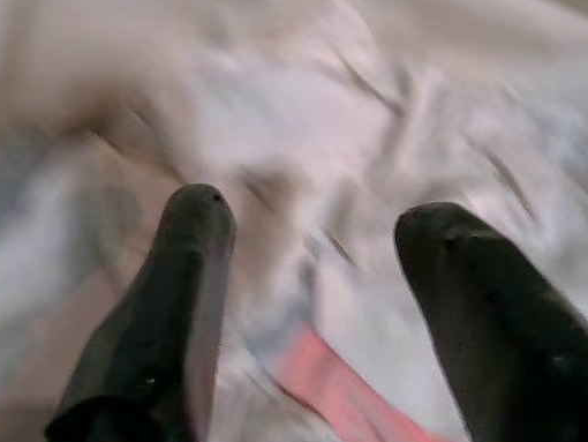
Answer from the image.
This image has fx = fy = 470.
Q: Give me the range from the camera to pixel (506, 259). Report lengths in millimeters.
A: ~73 mm
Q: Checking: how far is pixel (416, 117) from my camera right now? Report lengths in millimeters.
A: ~191 mm
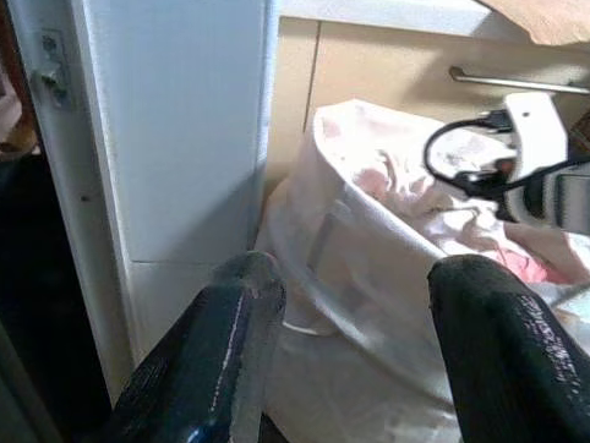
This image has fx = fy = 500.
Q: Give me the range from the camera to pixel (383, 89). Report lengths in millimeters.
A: ~635 mm
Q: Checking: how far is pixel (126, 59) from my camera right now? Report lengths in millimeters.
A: ~355 mm
